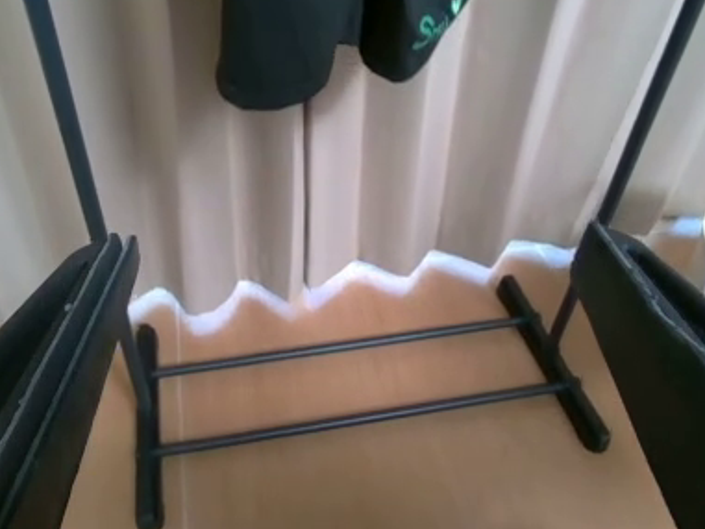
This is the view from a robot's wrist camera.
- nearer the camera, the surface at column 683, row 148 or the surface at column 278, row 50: the surface at column 278, row 50
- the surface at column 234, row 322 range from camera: 1.24 meters
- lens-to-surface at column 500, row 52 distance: 1.06 meters
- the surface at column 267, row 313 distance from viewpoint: 1.26 meters
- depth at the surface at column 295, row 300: 1.28 meters
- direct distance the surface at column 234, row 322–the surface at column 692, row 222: 1.12 meters
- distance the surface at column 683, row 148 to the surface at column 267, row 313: 0.93 meters
